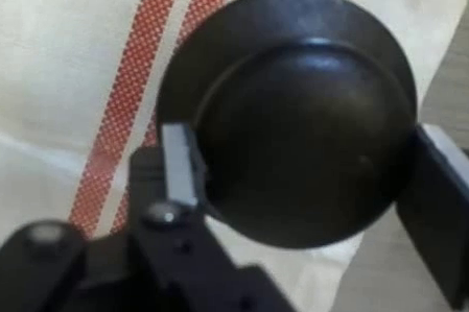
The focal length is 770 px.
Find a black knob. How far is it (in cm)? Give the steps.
Position in the image: (308, 130)
Edge pixels: (226, 5), (368, 226)
Span in the image = √((368 - 226)² + (226 - 5)²) = 263 px
Real span ≈ 5.6 cm
Depth = focal length × real span / span in the image = 770 × 5.6 / 263 = 16.4 cm
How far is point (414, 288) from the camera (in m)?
0.255
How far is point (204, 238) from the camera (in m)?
0.119
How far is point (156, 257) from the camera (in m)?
0.114
